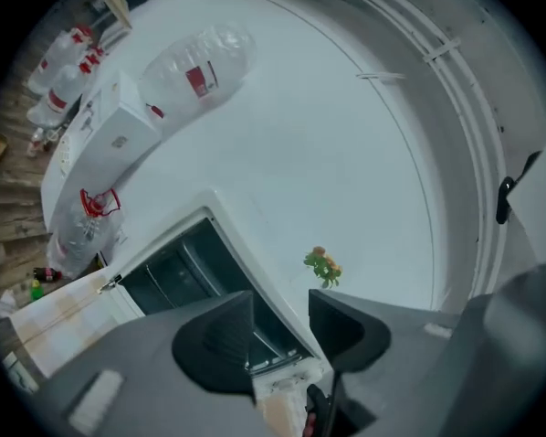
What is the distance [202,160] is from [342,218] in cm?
67.3

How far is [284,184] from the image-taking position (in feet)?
1.837

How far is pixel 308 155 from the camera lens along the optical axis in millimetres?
553

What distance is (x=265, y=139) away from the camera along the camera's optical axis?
54.0cm

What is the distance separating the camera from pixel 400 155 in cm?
56.5

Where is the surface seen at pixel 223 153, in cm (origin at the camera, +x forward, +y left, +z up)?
(53.8, 21.2, 27.8)

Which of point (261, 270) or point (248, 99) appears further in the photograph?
point (248, 99)

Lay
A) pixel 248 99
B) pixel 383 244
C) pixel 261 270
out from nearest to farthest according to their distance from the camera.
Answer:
pixel 261 270
pixel 248 99
pixel 383 244

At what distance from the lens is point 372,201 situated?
581mm

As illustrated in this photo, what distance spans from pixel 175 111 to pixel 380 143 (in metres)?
0.986

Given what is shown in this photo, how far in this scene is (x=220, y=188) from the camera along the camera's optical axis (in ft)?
1.809

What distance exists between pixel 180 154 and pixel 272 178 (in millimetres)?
436

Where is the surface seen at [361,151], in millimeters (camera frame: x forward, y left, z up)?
(558, -423, 330)

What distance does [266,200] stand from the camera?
0.562 meters

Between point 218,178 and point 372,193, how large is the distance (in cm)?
72.0

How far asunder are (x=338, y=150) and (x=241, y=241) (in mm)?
623

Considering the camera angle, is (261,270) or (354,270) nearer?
(261,270)

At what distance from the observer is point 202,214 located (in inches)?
5.83

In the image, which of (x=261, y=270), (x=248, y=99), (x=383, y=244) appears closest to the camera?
(x=261, y=270)

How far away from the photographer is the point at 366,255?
1.980 feet

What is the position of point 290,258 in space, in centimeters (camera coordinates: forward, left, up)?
(58.7, -7.8, -17.6)

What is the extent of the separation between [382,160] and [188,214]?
83.6 centimetres

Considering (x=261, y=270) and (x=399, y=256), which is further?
(x=399, y=256)
